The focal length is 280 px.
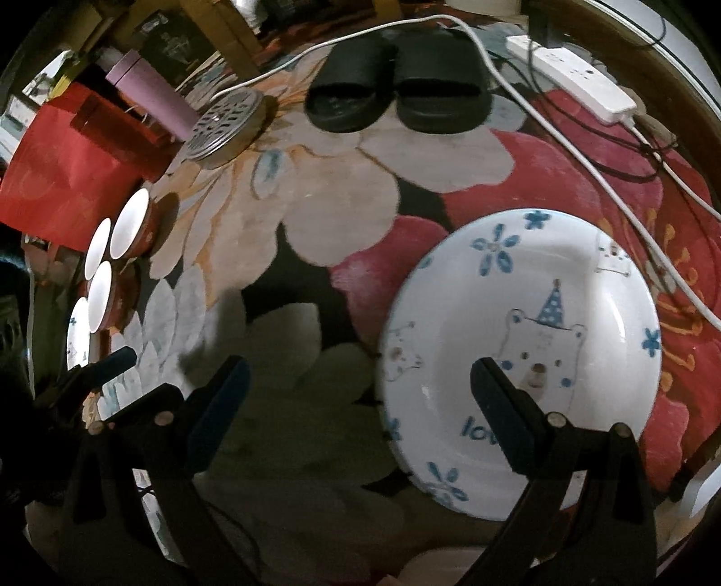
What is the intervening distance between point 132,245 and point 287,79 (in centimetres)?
33.4

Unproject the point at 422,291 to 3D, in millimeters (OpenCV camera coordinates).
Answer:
(36, 2, 147)

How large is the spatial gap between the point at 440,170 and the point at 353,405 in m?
0.20

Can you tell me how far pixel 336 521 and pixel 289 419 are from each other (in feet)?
0.31

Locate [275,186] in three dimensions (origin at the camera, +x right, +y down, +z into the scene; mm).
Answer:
(-84, -105, 266)

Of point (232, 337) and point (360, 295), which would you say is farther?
point (232, 337)

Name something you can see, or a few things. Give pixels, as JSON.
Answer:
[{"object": "white power strip", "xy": [572, 72]}, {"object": "red box", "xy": [62, 180]}]

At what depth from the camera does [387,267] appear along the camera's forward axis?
0.21m

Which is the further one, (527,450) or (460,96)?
(460,96)

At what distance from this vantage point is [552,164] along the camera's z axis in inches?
7.25

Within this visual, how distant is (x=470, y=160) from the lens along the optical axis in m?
0.21

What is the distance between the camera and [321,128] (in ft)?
0.87

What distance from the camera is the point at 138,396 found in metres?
0.26

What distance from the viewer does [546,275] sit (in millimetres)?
146

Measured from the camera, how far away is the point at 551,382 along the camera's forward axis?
0.436 feet

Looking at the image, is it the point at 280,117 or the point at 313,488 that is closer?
the point at 313,488

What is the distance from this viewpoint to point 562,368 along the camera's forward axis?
13.3 centimetres

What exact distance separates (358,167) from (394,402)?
0.20 m
